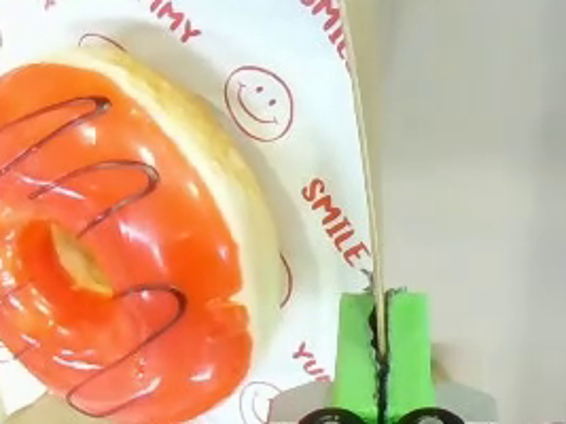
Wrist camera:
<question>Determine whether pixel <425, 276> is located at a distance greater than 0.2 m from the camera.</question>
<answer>Yes.</answer>
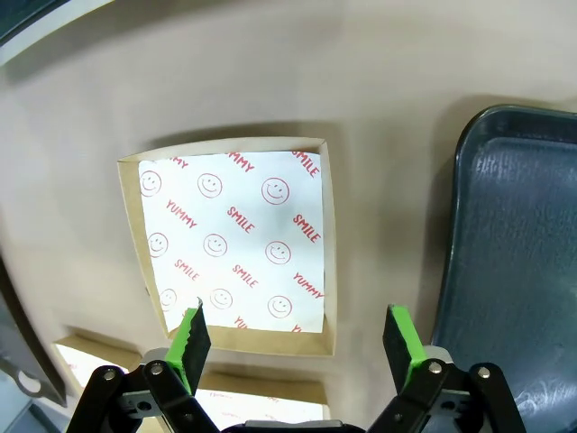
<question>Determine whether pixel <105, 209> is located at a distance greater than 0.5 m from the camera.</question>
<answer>No.</answer>
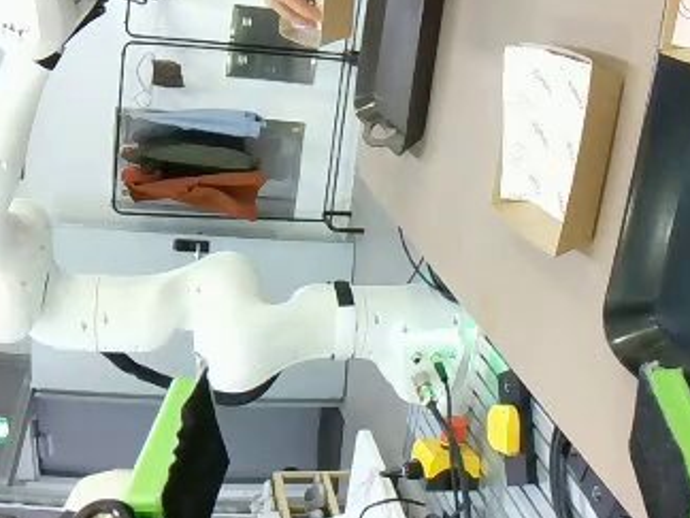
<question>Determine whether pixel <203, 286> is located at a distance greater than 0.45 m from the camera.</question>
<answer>Yes.</answer>
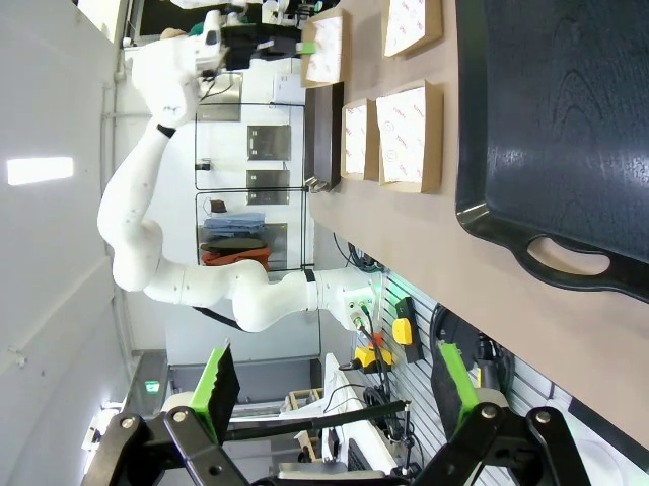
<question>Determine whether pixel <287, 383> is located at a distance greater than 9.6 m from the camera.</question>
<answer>No.</answer>
